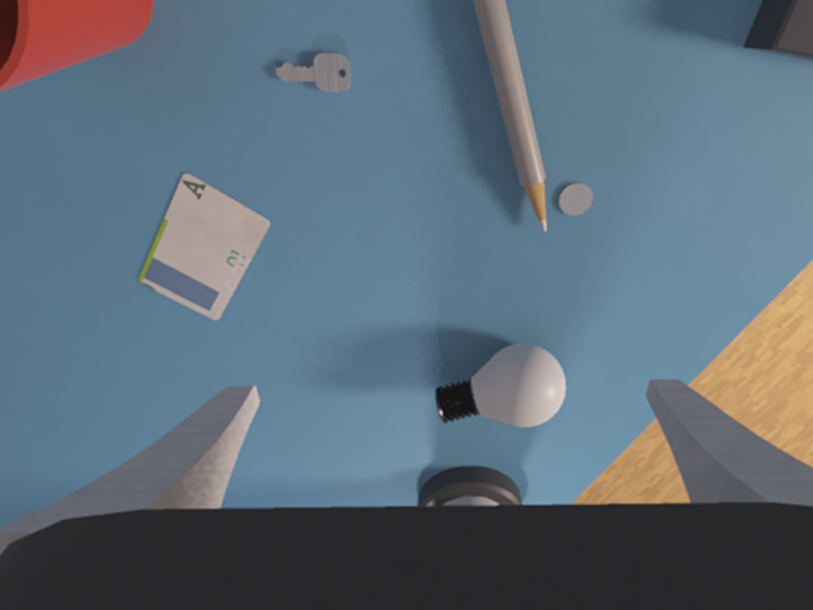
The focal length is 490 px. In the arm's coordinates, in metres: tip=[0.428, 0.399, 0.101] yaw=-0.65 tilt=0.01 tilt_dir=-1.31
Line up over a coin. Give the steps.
Coin: pixel (576, 198)
Going straight down, the gripper lands at: (444, 158)
Error right in the picture ≈ 0.077 m
Error up in the picture ≈ -0.024 m
Picture right, in the arm's axes = (cos(yaw), sin(yaw)) = (cos(-0.65), sin(-0.65)) = (0.796, -0.605)
Picture up, in the arm's axes = (-sin(yaw), cos(yaw)) = (0.605, 0.796)
Move = error right × picture right + error up × picture up = 0.077 × (0.796, -0.605) + (-0.024) × (0.605, 0.796) = (0.047, -0.066) m
Target = tip + move = (0.428, 0.399) + (0.047, -0.066) = (0.475, 0.333) m
Distance to move = √(0.047² + (-0.066)²) = 0.081 m
Already lined up (within 0.02 m)? 0.081 ≥ 0.02, so no
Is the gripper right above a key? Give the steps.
Key: pixel (320, 73)
Going straight down, the gripper lands at: (444, 158)
Error right in the picture ≈ -0.062 m
Error up in the picture ≈ 0.046 m
Picture right, in the arm's axes = (cos(yaw), sin(yaw)) = (cos(-0.65), sin(-0.65)) = (0.796, -0.605)
Picture up, in the arm's axes = (-sin(yaw), cos(yaw)) = (0.605, 0.796)
Move = error right × picture right + error up × picture up = -0.062 × (0.796, -0.605) + 0.046 × (0.605, 0.796) = (-0.022, 0.074) m
Target = tip + move = (0.428, 0.399) + (-0.022, 0.074) = (0.406, 0.473) m
Distance to move = √((-0.022)² + 0.074²) = 0.077 m
Lined up (within 0.02 m)? 0.077 ≥ 0.02, so no
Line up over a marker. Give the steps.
Marker: pixel (512, 99)
Going straight down, the gripper lands at: (444, 158)
Error right in the picture ≈ 0.036 m
Error up in the picture ≈ 0.032 m
Picture right, in the arm's axes = (cos(yaw), sin(yaw)) = (cos(-0.65), sin(-0.65)) = (0.796, -0.605)
Picture up, in the arm's axes = (-sin(yaw), cos(yaw)) = (0.605, 0.796)
Move = error right × picture right + error up × picture up = 0.036 × (0.796, -0.605) + 0.032 × (0.605, 0.796) = (0.048, 0.004) m
Target = tip + move = (0.428, 0.399) + (0.048, 0.004) = (0.476, 0.403) m
Distance to move = √(0.048² + 0.004²) = 0.048 m
Already lined up (within 0.02 m)? 0.048 ≥ 0.02, so no
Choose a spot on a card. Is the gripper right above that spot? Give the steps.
Card: pixel (202, 248)
Going straight down, the gripper lands at: (444, 158)
Error right in the picture ≈ -0.151 m
Error up in the picture ≈ -0.051 m
Picture right, in the arm's axes = (cos(yaw), sin(yaw)) = (cos(-0.65), sin(-0.65)) = (0.796, -0.605)
Picture up, in the arm's axes = (-sin(yaw), cos(yaw)) = (0.605, 0.796)
Move = error right × picture right + error up × picture up = -0.151 × (0.796, -0.605) + (-0.051) × (0.605, 0.796) = (-0.151, 0.051) m
Target = tip + move = (0.428, 0.399) + (-0.151, 0.051) = (0.277, 0.450) m
Distance to move = √((-0.151)² + 0.051²) = 0.159 m
Lined up (within 0.02 m)? 0.159 ≥ 0.02, so no
